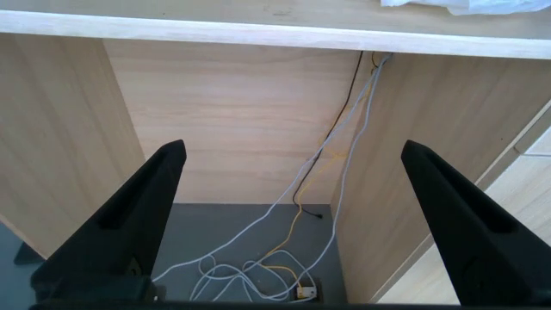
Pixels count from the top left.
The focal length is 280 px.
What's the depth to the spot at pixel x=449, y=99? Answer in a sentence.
The distance between the lens and the spot at pixel x=449, y=99 is 50.0 cm.
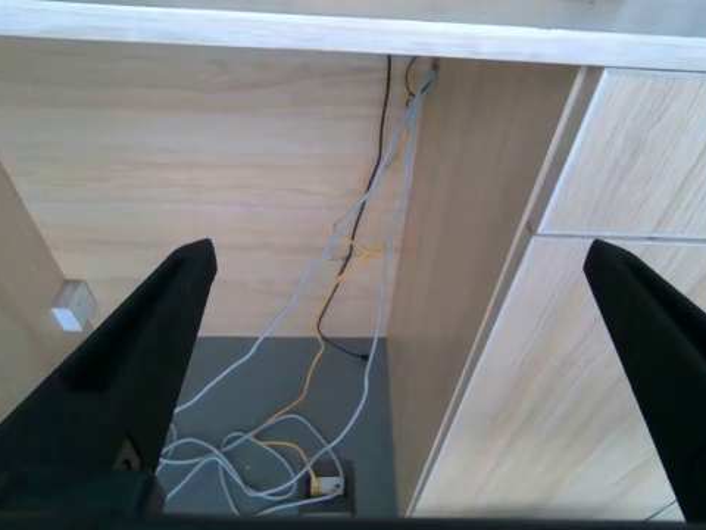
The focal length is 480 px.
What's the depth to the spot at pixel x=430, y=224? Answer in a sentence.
The distance between the lens and the spot at pixel x=430, y=224 is 70.7 cm.
